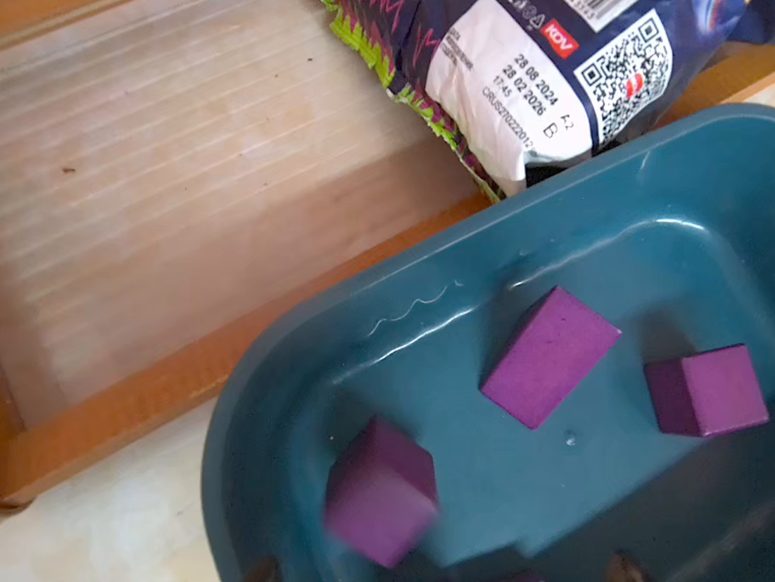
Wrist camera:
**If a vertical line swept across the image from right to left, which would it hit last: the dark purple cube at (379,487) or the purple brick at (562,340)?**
the dark purple cube

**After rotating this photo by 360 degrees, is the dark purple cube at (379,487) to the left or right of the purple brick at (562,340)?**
left

